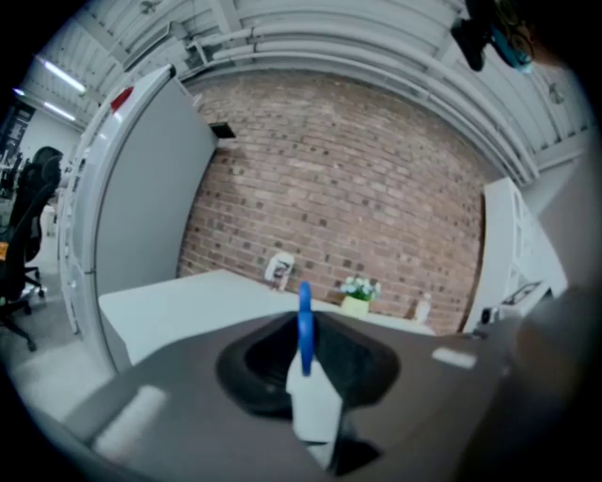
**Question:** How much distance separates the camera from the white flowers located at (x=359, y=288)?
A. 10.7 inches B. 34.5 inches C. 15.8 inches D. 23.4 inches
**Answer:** D. 23.4 inches

